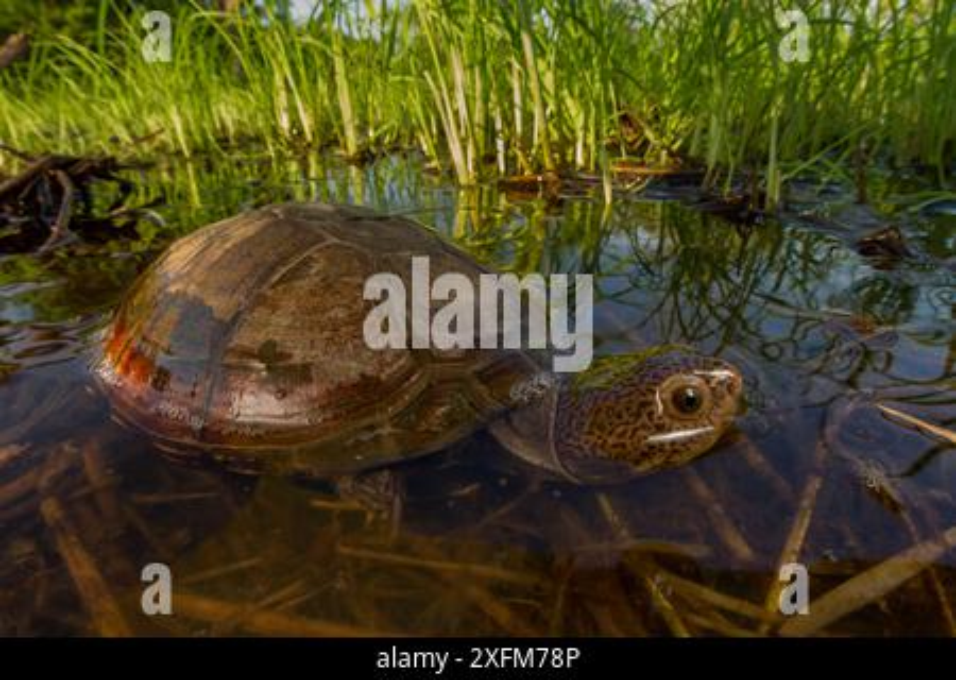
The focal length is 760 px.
Physically, the turtle shell is about 115mm in length.
The estimated depth of the turtle shell from the camera is 202mm.
